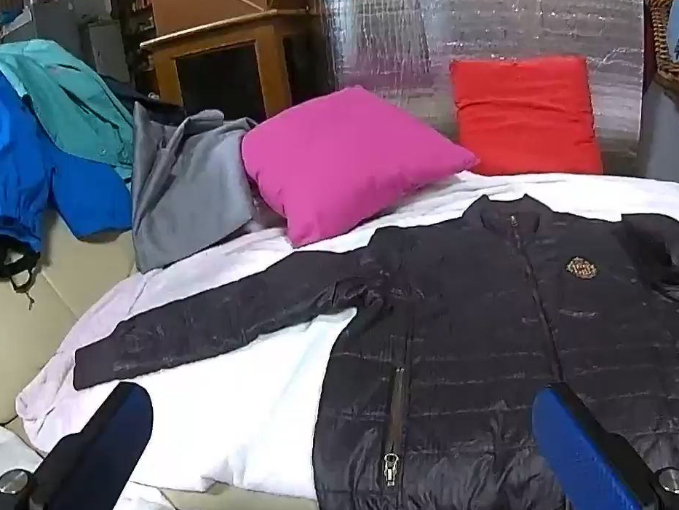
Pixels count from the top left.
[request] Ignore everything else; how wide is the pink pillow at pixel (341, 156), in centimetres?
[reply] Around 34.6 cm.
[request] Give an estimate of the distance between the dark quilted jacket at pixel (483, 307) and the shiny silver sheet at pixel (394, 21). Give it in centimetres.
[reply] Around 97.1 cm.
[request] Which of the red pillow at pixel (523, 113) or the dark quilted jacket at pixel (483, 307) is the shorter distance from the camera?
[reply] The dark quilted jacket.
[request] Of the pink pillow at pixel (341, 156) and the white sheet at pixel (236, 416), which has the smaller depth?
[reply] The white sheet.
